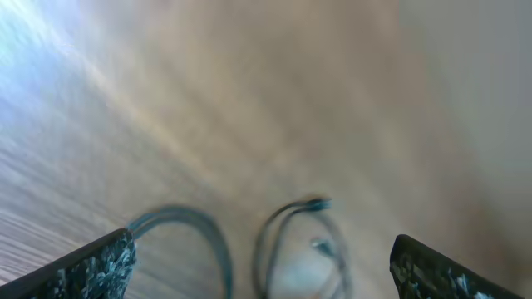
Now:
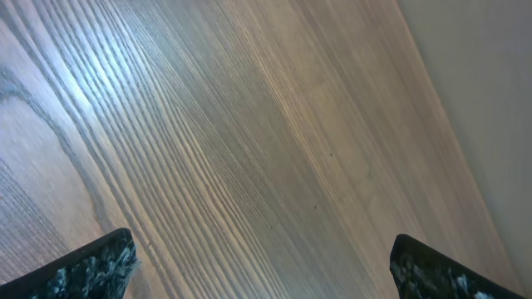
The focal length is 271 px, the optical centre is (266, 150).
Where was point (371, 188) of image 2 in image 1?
[290, 155]
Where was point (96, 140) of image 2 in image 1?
out of view
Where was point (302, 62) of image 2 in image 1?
out of view
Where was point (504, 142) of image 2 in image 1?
[465, 40]
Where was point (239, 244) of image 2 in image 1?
out of view
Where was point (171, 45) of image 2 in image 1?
out of view
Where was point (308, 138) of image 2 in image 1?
[159, 112]
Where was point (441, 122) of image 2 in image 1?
[385, 27]
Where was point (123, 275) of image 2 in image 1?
on the gripper
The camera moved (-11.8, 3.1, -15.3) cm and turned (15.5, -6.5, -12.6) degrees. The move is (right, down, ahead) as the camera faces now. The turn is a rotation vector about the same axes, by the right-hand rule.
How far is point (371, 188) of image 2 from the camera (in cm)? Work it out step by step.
Same point in image 1: (290, 155)
Lens distortion: small
Corrected for the turn = (290, 155) rotated by (-15.5, 6.5, 12.6) degrees = (313, 240)
Disparity in x = 313 - 371 = -58 px
Pixels from centre = 313 - 266 = 47 px
Depth = (focal length × move right - pixels from centre × move ahead) / disparity = (271 × (-11.8) - 47 × (-15.3)) / (-58) = (-3197.8 - (-719.1)) / (-58) = -2478.7 / (-58) = 42.7 cm
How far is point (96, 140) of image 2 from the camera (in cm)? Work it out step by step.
Same point in image 1: out of view, so can't triangulate
Depth ≈ 25.6 cm
